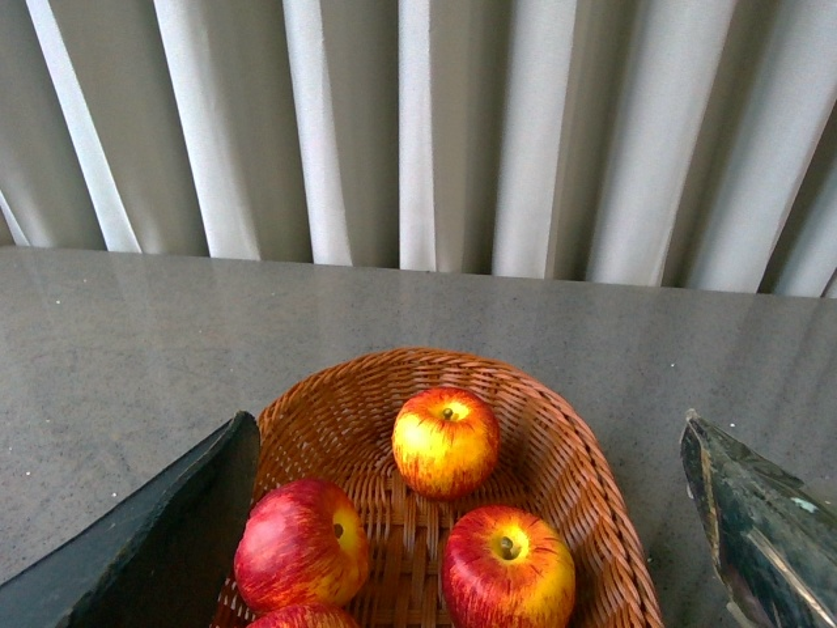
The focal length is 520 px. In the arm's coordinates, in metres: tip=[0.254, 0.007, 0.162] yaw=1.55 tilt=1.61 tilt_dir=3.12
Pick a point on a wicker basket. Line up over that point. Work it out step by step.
Wicker basket: at (595, 491)
Where the gripper would land: below the image
Gap right in the image ≈ 0.101 m
Gap up in the image ≈ 0.142 m
Image right, in the arm's axes = (cos(yaw), sin(yaw)) = (cos(1.55), sin(1.55)) = (0.021, 1.000)
Image up, in the arm's axes = (-sin(yaw), cos(yaw)) = (-1.000, 0.021)
Move = gap right · image right + gap up · image up = 0.101 · (0.021, 1.000) + 0.142 · (-1.000, 0.021) = (-0.140, 0.104) m
Target = tip + move = (0.254, 0.007) + (-0.140, 0.104) = (0.114, 0.111) m
Distance to move = √((-0.140)² + 0.104²) = 0.174 m
Lined up before the move (within 0.02 m)? 0.174 ≥ 0.02, so no
